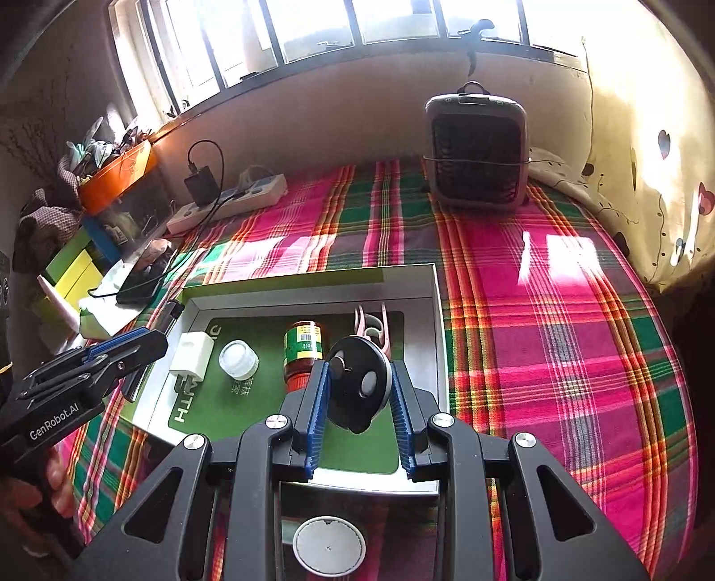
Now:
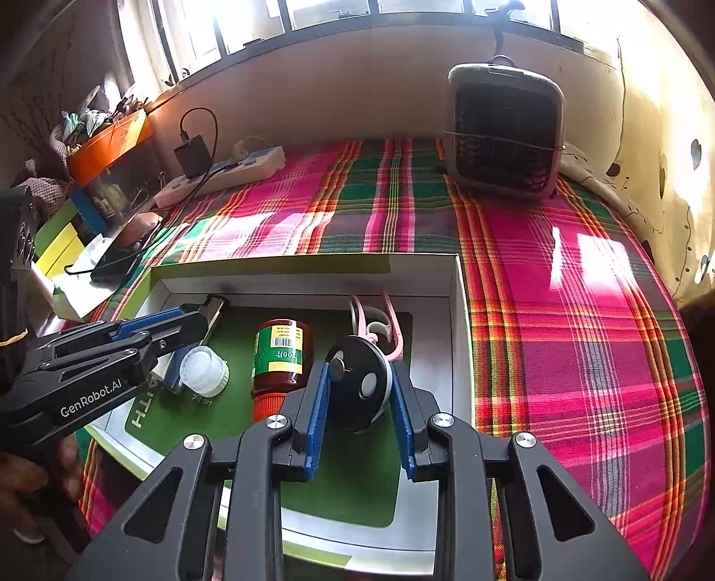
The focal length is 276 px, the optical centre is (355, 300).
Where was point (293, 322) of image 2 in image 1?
[312, 323]
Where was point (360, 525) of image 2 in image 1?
[374, 474]
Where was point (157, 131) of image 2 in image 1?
[162, 160]
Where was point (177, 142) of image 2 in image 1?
[185, 172]
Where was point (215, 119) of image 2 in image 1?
[220, 151]
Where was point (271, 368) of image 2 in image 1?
[299, 356]
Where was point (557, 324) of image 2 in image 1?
[523, 312]
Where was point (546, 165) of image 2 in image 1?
[515, 179]
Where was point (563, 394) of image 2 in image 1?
[529, 366]
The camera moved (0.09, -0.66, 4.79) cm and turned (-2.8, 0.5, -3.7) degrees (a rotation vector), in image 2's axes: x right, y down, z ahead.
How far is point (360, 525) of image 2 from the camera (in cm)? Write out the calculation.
Match in image 1: (374, 474)
Lens distortion: too large to triangulate
Estimated depth ~ 9.2 cm
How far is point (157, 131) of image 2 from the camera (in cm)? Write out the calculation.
Match in image 1: (162, 160)
Lens distortion: too large to triangulate
Estimated depth ~ 42.2 cm
